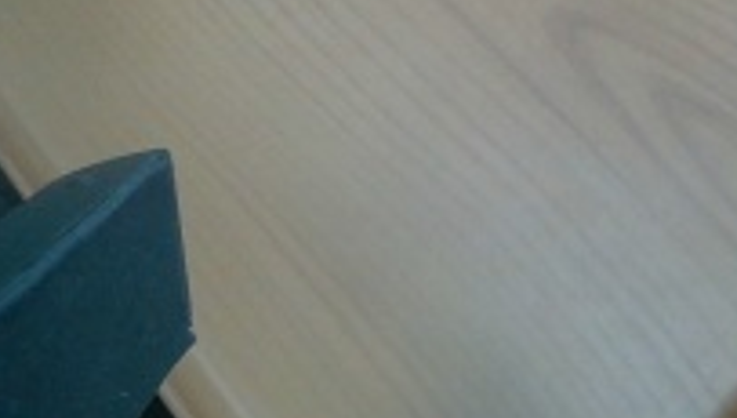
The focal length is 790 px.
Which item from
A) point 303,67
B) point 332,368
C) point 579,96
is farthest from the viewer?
point 303,67

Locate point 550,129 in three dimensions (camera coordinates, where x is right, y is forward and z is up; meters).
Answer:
(0.049, 0.208, 0.021)

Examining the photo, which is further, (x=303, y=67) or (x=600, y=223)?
(x=303, y=67)

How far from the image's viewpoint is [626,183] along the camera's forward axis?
0.196 m

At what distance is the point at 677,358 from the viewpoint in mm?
175

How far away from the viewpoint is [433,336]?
0.189m

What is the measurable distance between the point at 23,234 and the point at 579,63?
171 millimetres

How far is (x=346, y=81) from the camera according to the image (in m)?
0.228

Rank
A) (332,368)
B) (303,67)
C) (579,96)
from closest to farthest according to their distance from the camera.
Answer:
(332,368) → (579,96) → (303,67)

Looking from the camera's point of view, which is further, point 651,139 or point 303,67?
point 303,67

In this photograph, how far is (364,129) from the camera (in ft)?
0.720

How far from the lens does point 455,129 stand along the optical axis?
21.4 cm

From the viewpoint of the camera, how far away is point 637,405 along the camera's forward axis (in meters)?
0.173

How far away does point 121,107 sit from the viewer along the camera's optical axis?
0.239 m

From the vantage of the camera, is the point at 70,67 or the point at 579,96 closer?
the point at 579,96

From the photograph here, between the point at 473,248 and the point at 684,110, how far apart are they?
69mm

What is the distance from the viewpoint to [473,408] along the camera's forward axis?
180 millimetres

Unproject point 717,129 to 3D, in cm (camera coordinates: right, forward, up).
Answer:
(9.3, 19.8, 2.1)

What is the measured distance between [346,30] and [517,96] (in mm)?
57

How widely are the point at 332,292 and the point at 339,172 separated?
33 millimetres

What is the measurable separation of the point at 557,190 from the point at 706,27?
0.069 m

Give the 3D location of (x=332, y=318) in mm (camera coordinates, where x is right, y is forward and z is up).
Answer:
(-8, 196, -26)

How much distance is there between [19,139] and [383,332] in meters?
0.122
